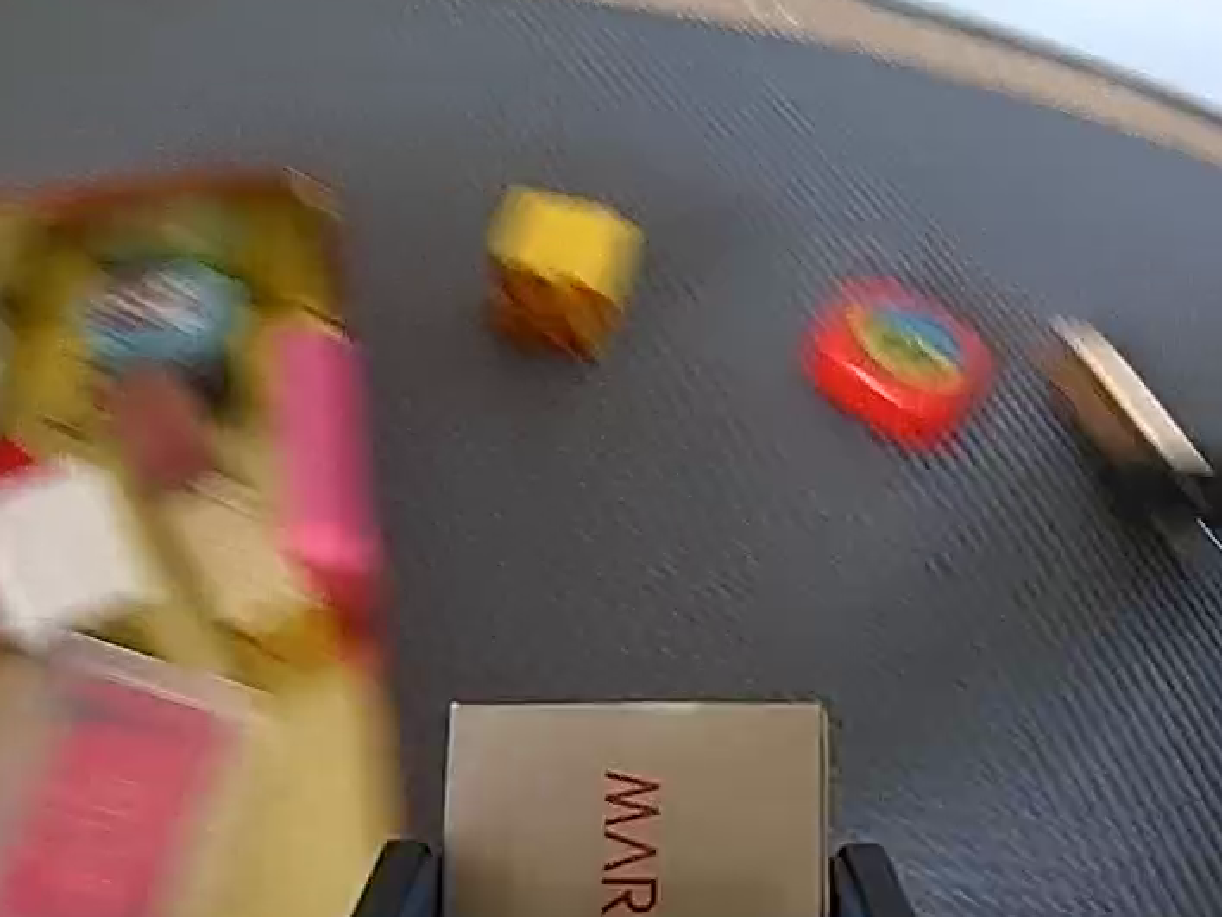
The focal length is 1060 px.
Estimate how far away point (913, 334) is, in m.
0.298
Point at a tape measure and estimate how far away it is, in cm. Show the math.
Location: (898, 361)
Edge pixels: (820, 310), (972, 409)
Apparent size = √((972 − 820)² + (409 − 310)²) = 181 px
Physical size ≈ 5.3 cm
Depth = focal length × physical size / apparent size = 1060 × 5.3 / 181 = 31.0 cm
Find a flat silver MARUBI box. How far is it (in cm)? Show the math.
Location: (634, 897)
Edge pixels: (444, 893), (829, 902)
Apparent size = √((829 − 444)² + (902 − 893)²) = 385 px
Physical size ≈ 4.2 cm
Depth = focal length × physical size / apparent size = 1060 × 4.2 / 385 = 11.6 cm
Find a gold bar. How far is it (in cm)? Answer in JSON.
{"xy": [1126, 413], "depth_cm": 28.5}
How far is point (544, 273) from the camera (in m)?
0.272
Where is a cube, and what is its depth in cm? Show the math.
Location: (565, 266)
Edge pixels: (488, 262), (632, 290)
Apparent size = √((632 − 488)² + (290 − 262)²) = 147 px
Physical size ≈ 3.9 cm
Depth = focal length × physical size / apparent size = 1060 × 3.9 / 147 = 28.1 cm
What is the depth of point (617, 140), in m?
0.357
